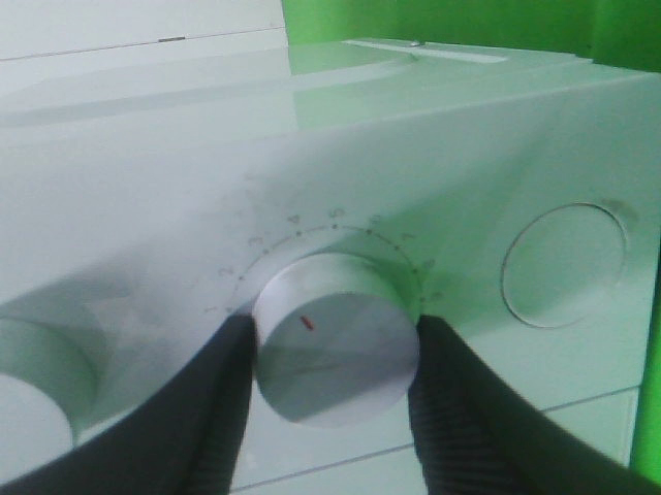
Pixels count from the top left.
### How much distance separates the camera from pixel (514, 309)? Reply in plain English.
It's about 0.133 m away.

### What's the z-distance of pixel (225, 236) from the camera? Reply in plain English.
0.108 m, roughly.

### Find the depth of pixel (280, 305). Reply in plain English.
Somewhere near 0.103 m.

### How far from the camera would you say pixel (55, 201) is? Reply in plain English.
Close to 0.099 m.

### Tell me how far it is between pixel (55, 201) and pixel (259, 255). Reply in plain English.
Roughly 0.040 m in a straight line.

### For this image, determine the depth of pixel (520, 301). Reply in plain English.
About 0.133 m.

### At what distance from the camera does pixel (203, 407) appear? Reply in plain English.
Roughly 0.080 m.

